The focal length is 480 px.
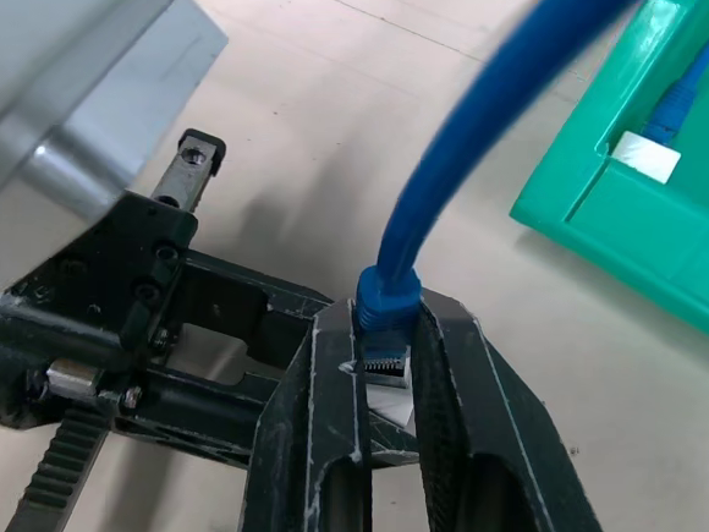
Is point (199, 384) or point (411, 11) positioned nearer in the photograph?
point (199, 384)

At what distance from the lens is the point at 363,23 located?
0.719 ft

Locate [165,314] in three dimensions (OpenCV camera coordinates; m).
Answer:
(-0.045, 0.012, 0.114)

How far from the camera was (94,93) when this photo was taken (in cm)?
6.2

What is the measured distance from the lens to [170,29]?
0.228ft

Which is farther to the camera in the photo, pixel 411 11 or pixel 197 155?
pixel 411 11

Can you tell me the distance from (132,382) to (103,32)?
71 millimetres

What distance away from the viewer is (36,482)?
0.097m

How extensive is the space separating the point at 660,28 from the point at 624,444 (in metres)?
0.114

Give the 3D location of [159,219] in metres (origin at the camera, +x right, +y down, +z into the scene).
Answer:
(-0.046, -0.011, 0.111)

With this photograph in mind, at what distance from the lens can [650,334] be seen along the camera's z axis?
15.0 cm

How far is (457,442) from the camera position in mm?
62

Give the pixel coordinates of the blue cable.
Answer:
(477,148)

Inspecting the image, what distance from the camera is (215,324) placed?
13.3 centimetres

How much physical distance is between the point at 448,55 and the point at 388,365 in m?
0.163

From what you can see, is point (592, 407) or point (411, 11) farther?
point (411, 11)

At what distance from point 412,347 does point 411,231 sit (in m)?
0.029

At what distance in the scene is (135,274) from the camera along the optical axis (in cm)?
10.2
